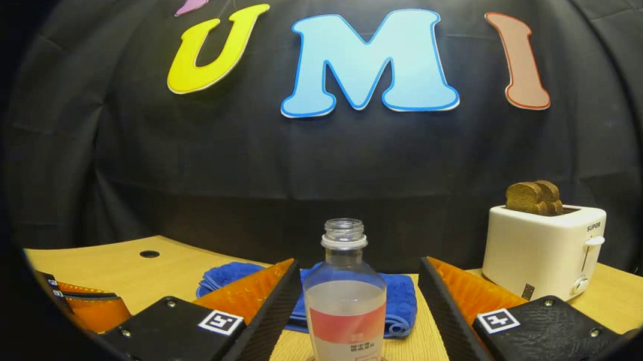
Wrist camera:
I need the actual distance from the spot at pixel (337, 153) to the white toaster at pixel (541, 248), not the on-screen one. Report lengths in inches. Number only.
15.1

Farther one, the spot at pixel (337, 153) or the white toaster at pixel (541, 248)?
spot at pixel (337, 153)

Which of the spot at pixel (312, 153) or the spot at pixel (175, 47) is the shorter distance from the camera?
spot at pixel (312, 153)

